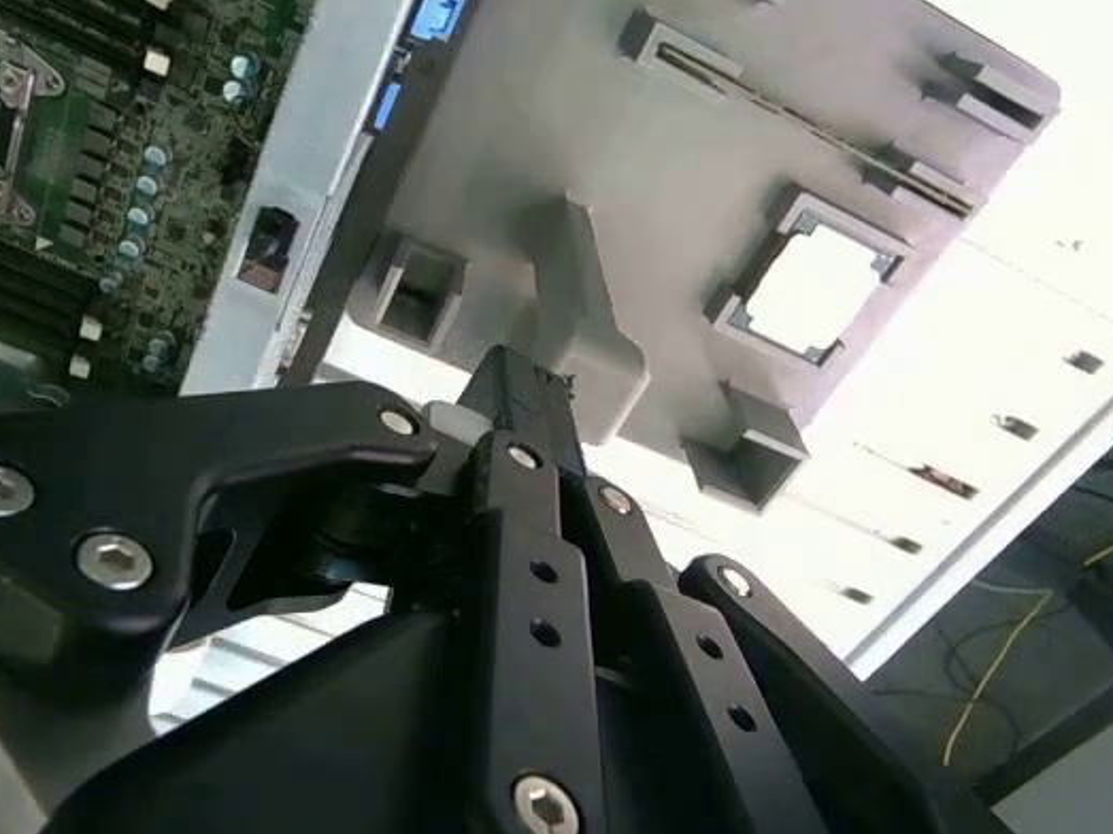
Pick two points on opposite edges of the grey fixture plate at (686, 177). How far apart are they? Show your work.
True size ≈ 21.2 cm
Opposite edges: (459, 55), (904, 298)
Size in pixels = sqrt((904 - 459)^2 + (298 - 55)^2) = 507 px
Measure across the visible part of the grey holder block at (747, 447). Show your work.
True size ≈ 5.0 cm
Opposite edges: (714, 496), (775, 407)
Size in pixels = sqrt((775 - 714)^2 + (496 - 407)^2) = 108 px
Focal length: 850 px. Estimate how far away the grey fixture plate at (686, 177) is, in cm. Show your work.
Depth = focal length * true size / size in pixels = 850 * 21.2 / 507 = 35.5 cm
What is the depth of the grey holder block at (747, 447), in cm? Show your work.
Depth = focal length * true size / size in pixels = 850 * 5.0 / 108 = 39.4 cm
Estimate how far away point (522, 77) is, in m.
0.318
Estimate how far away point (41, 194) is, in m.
0.335
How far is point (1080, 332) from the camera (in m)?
0.371
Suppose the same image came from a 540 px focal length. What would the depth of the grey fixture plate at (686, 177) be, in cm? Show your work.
Depth = focal length * true size / size in pixels = 540 * 21.2 / 507 = 22.6 cm
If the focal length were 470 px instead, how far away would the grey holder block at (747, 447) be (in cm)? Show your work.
Depth = focal length * true size / size in pixels = 470 * 5.0 / 108 = 21.8 cm
